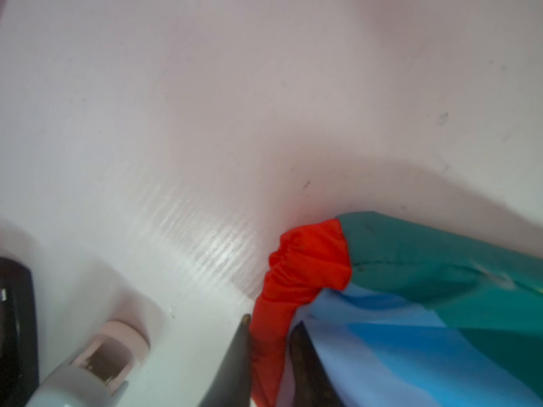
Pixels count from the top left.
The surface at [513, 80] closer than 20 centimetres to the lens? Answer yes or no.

yes

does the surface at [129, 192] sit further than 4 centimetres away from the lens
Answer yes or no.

yes

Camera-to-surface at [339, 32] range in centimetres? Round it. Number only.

8

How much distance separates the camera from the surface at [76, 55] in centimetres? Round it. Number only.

9

